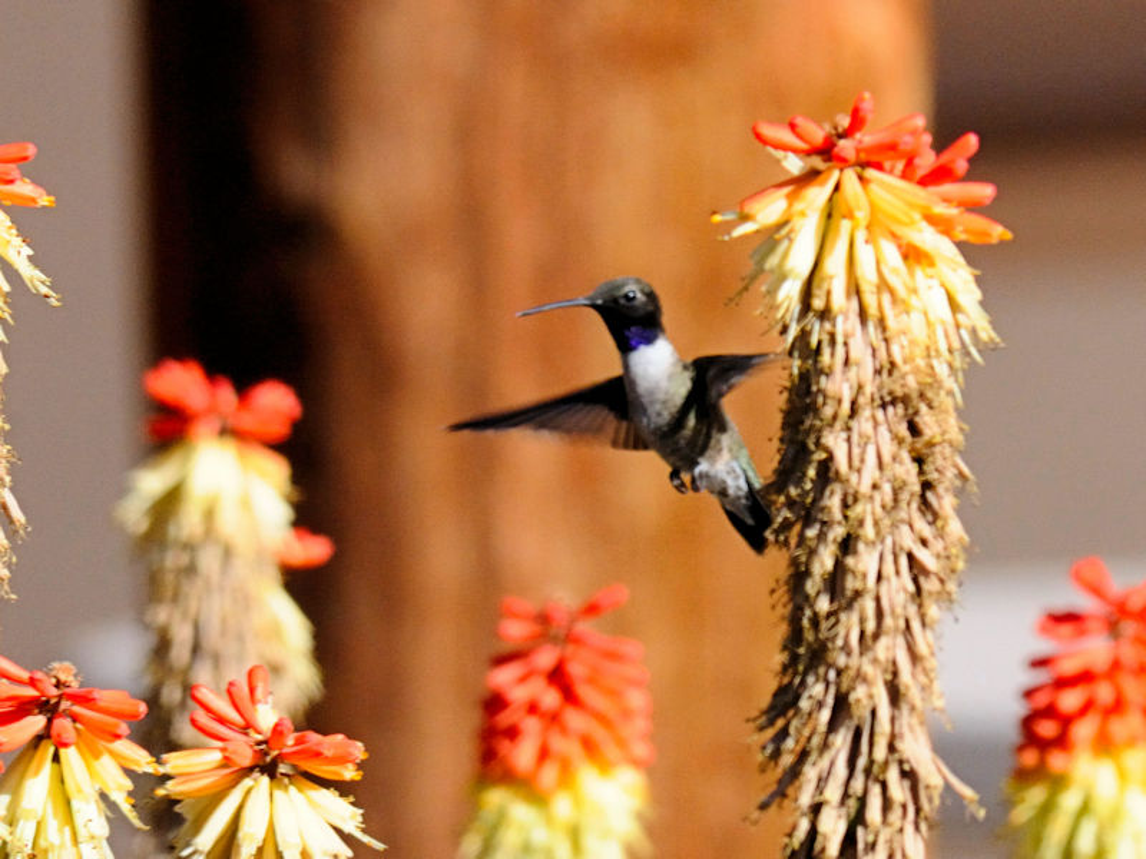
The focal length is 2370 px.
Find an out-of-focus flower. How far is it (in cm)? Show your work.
Pixel: (218, 540)
Endpoints: (192, 738), (195, 362)
Apparent size = √((195 - 192)² + (738 - 362)²) = 376 px
Physical size ≈ 10.1 cm
Distance = focal length × physical size / apparent size = 2370 × 10.1 / 376 = 63.7 cm
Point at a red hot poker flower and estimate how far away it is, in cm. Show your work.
Pixel: (890, 158)
Endpoints: (752, 126), (993, 195)
Apparent size = √((993 - 752)² + (195 - 126)²) = 251 px
Physical size ≈ 5.6 cm
Distance = focal length × physical size / apparent size = 2370 × 5.6 / 251 = 52.9 cm
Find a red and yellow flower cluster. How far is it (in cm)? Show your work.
Pixel: (868, 228)
Endpoints: (754, 130), (994, 337)
Apparent size = √((994 - 754)² + (337 - 130)²) = 317 px
Physical size ≈ 7.1 cm
Distance = focal length × physical size / apparent size = 2370 × 7.1 / 317 = 53.1 cm
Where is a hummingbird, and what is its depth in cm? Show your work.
Pixel: (655, 404)
Endpoints: (526, 309), (769, 513)
Apparent size = √((769 - 526)² + (513 - 309)²) = 317 px
Physical size ≈ 9.0 cm
Distance = focal length × physical size / apparent size = 2370 × 9.0 / 317 = 67.3 cm
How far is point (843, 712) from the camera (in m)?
0.541
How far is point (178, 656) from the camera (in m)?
0.621
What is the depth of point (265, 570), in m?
0.644
